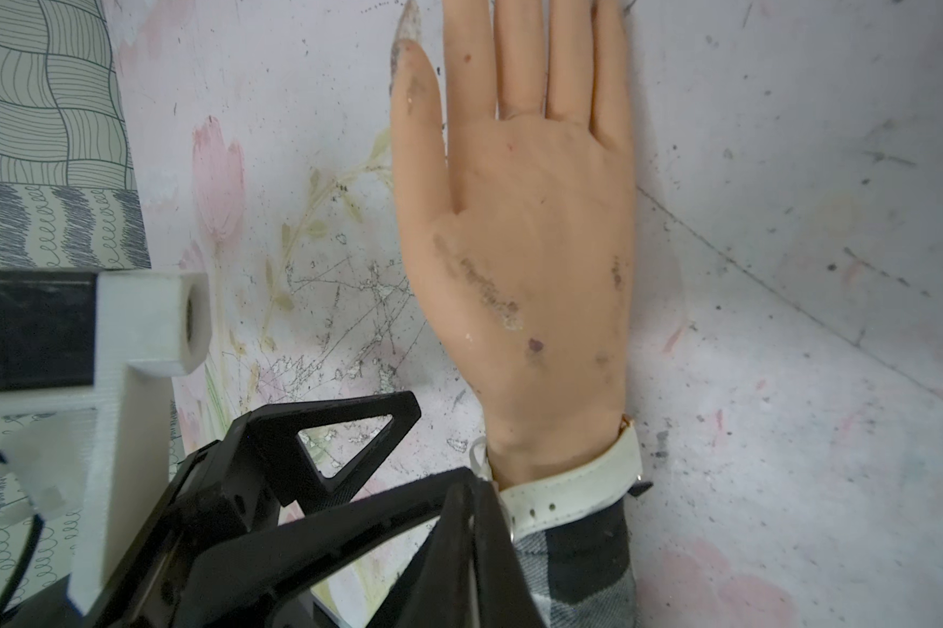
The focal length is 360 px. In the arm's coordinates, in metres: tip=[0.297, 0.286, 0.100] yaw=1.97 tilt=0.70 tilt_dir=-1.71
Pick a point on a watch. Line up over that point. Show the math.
Watch: pixel (575, 488)
Going straight down, the gripper lands at: (527, 448)
Gap right in the picture ≈ 0.014 m
Gap up in the picture ≈ -0.013 m
Picture right, in the arm's axes = (cos(yaw), sin(yaw)) = (cos(1.97), sin(1.97)) = (-0.389, 0.921)
Picture up, in the arm's axes = (-sin(yaw), cos(yaw)) = (-0.921, -0.389)
Move = gap right × picture right + gap up × picture up = 0.014 × (-0.389, 0.921) + (-0.013) × (-0.921, -0.389) = (0.007, 0.018) m
New position = tip + move = (0.297, 0.286) + (0.007, 0.018) = (0.304, 0.304) m
Length of the move = √(0.007² + 0.018²) = 0.019 m
Lined up already (within 0.02 m)? 0.019 < 0.02, so yes
